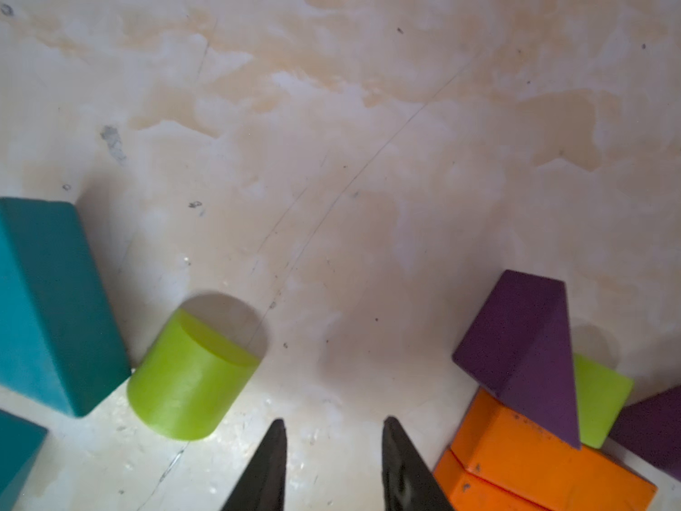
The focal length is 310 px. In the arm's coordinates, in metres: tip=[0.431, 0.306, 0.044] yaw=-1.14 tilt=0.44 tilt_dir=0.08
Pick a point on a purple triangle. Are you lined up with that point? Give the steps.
Purple triangle: pixel (522, 352)
Going straight down, the gripper lands at: (319, 400)
Error right in the image ≈ 0.065 m
Error up in the image ≈ 0.024 m
Image right, in the arm's axes = (cos(yaw), sin(yaw)) = (cos(-1.14), sin(-1.14)) = (0.418, -0.909)
Image up, in the arm's axes = (-sin(yaw), cos(yaw)) = (0.909, 0.418)
Move = error right * image right + error up * image up = 0.065 * (0.418, -0.909) + 0.024 * (0.909, 0.418) = (0.049, -0.049) m
New position = tip + move = (0.431, 0.306) + (0.049, -0.049) = (0.480, 0.257) m
Length of the move = sqrt(0.049^2 + (-0.049)^2) = 0.069 m
Lined up (within 0.02 m)? 0.069 >= 0.02, so no
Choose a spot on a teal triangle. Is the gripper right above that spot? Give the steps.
Teal triangle: pixel (22, 302)
Going straight down, the gripper lands at: (319, 400)
Error right in the image ≈ -0.082 m
Error up in the image ≈ 0.043 m
Image right, in the arm's axes = (cos(yaw), sin(yaw)) = (cos(-1.14), sin(-1.14)) = (0.418, -0.909)
Image up, in the arm's axes = (-sin(yaw), cos(yaw)) = (0.909, 0.418)
Move = error right * image right + error up * image up = -0.082 * (0.418, -0.909) + 0.043 * (0.909, 0.418) = (0.005, 0.093) m
New position = tip + move = (0.431, 0.306) + (0.005, 0.093) = (0.436, 0.399) m
Length of the move = sqrt(0.005^2 + 0.093^2) = 0.093 m
Lined up (within 0.02 m)? 0.093 >= 0.02, so no
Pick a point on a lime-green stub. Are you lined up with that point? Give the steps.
Lime-green stub: pixel (598, 401)
Going straight down, the gripper lands at: (319, 400)
Error right in the image ≈ 0.111 m
Error up in the image ≈ 0.000 m
Image right, in the arm's axes = (cos(yaw), sin(yaw)) = (cos(-1.14), sin(-1.14)) = (0.418, -0.909)
Image up, in the arm's axes = (-sin(yaw), cos(yaw)) = (0.909, 0.418)
Move = error right * image right + error up * image up = 0.111 * (0.418, -0.909) + 0.000 * (0.909, 0.418) = (0.046, -0.101) m
New position = tip + move = (0.431, 0.306) + (0.046, -0.101) = (0.477, 0.205) m
Length of the move = sqrt(0.046^2 + (-0.101)^2) = 0.111 m
Lined up (within 0.02 m)? 0.111 >= 0.02, so no
